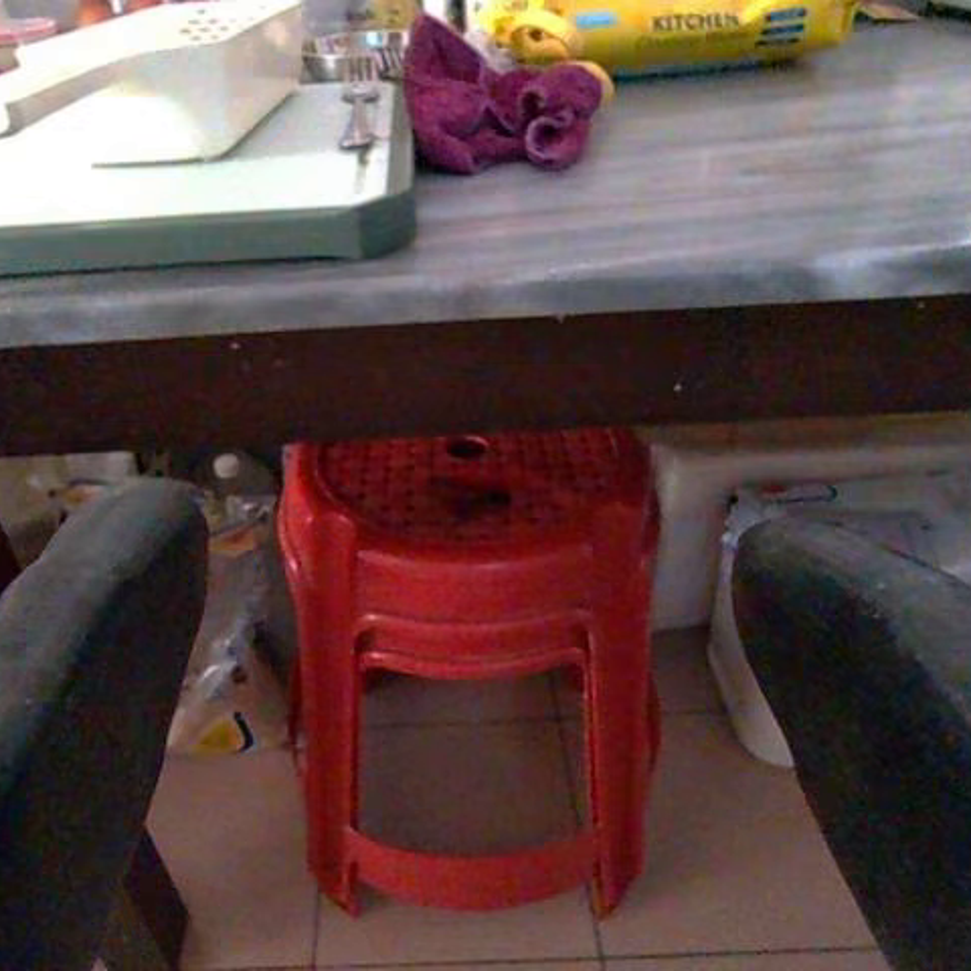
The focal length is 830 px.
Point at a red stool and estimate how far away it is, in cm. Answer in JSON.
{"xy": [492, 555], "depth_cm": 57.4}
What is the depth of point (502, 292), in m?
0.313
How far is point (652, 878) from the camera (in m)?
0.843
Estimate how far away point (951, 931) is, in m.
0.065
